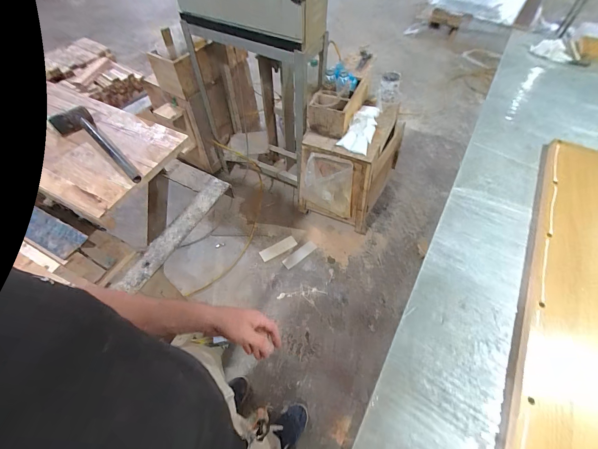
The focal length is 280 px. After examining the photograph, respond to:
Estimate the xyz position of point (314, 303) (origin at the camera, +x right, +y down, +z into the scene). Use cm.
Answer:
(7.6, 39.9, 144.4)

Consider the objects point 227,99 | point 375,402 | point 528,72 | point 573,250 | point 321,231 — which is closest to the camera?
point 375,402

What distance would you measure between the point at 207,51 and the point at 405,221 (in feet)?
5.229

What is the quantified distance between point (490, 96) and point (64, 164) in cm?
143.6

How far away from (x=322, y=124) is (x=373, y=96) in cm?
29.9

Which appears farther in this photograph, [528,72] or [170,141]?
[528,72]

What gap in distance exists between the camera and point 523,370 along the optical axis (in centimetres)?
52.1

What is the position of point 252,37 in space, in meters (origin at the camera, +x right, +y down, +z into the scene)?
(-0.204, -0.812, 1.237)

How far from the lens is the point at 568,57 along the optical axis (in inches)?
44.68

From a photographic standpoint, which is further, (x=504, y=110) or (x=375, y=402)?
(x=504, y=110)

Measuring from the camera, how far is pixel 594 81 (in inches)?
41.09

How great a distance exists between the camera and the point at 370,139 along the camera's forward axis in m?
1.301

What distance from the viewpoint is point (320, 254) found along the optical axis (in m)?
1.603

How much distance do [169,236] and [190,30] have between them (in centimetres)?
122.3

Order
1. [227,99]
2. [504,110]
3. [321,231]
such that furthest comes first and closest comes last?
[227,99], [321,231], [504,110]

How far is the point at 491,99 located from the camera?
109.6cm

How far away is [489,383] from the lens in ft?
1.754

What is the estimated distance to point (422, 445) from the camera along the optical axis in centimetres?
48.2

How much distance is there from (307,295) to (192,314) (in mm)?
1013

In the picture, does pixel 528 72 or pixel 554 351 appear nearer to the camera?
pixel 554 351

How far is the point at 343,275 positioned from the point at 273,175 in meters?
0.754

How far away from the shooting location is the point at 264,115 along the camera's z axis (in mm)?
2058

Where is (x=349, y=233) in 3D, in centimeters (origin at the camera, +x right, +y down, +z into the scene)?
(29.2, 5.0, 164.0)
